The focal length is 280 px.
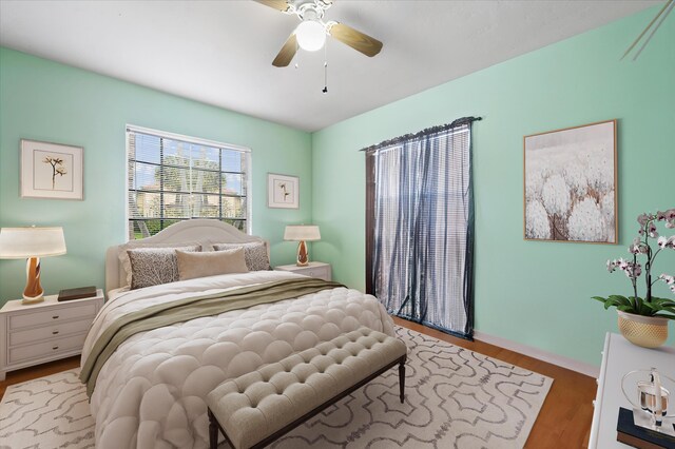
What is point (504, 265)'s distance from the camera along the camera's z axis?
2758 mm

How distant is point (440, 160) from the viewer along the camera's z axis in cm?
321

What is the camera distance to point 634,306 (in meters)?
1.45

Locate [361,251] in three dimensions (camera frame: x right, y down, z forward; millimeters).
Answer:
(358, 405, 4160)

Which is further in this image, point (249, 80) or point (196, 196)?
point (196, 196)

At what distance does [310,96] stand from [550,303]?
3374mm

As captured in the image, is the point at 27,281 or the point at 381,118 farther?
the point at 381,118

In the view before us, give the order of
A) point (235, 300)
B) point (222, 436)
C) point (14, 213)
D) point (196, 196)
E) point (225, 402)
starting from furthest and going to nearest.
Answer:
point (196, 196)
point (14, 213)
point (235, 300)
point (222, 436)
point (225, 402)

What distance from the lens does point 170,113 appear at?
135 inches

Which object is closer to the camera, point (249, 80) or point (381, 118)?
point (249, 80)

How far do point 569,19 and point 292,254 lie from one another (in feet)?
13.7

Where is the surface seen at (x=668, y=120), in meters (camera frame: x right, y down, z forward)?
(2.37, -0.75, 1.98)

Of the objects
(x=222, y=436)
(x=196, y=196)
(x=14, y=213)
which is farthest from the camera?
(x=196, y=196)

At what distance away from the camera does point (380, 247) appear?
12.7 ft

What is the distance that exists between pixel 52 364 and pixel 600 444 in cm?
380

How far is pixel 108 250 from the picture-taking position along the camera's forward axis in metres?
2.90

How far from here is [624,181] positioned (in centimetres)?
213

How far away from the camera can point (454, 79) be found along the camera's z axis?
310 cm

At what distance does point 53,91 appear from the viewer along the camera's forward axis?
2.71m

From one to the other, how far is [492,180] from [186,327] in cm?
297

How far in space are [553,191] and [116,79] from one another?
4580mm

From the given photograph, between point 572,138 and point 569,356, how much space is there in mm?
1873

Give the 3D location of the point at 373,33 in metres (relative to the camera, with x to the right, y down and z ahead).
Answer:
(0.31, -1.62, 2.33)
